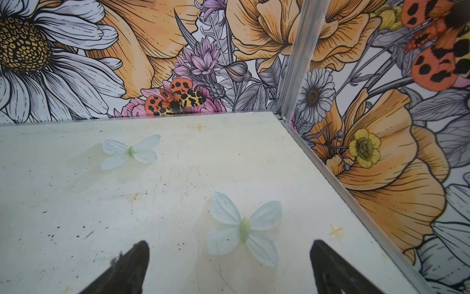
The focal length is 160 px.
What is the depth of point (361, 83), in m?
0.284
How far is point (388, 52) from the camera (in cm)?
24.3
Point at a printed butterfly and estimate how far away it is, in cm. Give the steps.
Pixel: (172, 104)
Edge pixels: (145, 109), (193, 89)
Apparent size = √((193 - 145)² + (109 - 89)²) = 52 px
Real size ≈ 13.1 cm
Depth = focal length × real size / apparent size = 160 × 13.1 / 52 = 40.3 cm
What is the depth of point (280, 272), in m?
0.181
